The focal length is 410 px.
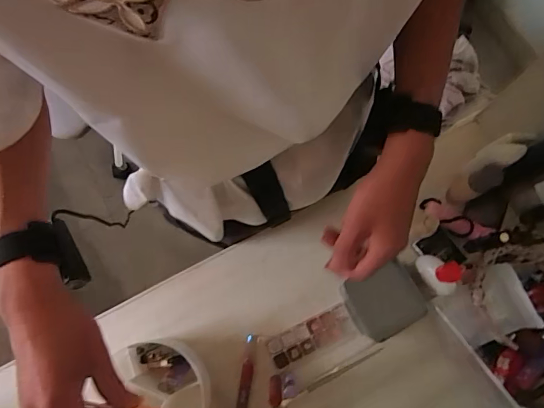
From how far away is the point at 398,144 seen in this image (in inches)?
14.71

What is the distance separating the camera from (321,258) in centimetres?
62.0

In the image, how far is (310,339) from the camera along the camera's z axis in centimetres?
59.2

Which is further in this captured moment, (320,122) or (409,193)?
(409,193)

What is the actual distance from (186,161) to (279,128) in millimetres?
82

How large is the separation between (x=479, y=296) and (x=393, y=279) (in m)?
0.11

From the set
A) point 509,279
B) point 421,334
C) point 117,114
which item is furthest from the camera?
point 421,334

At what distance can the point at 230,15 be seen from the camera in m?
0.23

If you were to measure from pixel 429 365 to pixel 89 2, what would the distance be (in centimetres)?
63.1

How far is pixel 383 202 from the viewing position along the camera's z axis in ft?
1.26

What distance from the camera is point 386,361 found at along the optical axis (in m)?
0.64

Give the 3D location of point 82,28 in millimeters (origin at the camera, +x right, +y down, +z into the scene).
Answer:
(-105, -97, 226)

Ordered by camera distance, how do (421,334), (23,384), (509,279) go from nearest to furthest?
(23,384), (509,279), (421,334)

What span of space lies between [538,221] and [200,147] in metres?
0.51

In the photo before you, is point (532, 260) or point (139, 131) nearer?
point (139, 131)

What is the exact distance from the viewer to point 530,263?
1.939ft

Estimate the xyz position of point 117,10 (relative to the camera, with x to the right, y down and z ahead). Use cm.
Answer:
(-8.1, -10.2, 21.5)

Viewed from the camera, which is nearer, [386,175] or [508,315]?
[386,175]

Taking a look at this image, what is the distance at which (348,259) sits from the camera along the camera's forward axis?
0.41m

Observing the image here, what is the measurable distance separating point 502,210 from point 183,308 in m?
0.52

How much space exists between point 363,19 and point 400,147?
12.2 centimetres

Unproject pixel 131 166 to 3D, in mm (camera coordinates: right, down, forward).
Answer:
(-479, -127, 1403)

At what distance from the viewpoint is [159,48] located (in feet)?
0.79
